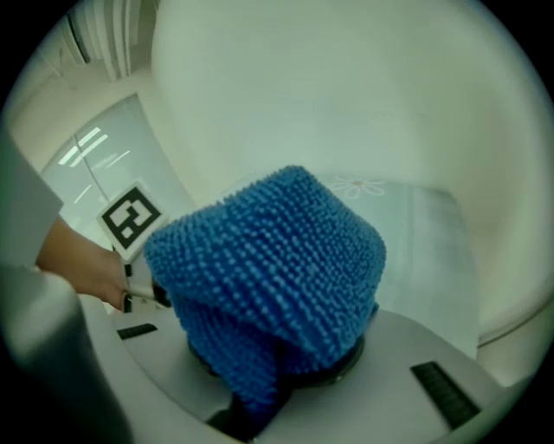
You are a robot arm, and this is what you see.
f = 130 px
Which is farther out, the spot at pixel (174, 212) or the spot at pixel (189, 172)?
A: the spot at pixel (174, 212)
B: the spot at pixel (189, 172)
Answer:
A: the spot at pixel (174, 212)
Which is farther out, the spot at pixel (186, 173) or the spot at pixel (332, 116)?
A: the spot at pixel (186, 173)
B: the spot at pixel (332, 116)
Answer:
A: the spot at pixel (186, 173)
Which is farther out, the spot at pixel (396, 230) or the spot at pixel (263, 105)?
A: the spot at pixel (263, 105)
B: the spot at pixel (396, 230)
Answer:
A: the spot at pixel (263, 105)
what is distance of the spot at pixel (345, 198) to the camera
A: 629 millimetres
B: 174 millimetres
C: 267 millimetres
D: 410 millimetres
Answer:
C: 267 millimetres
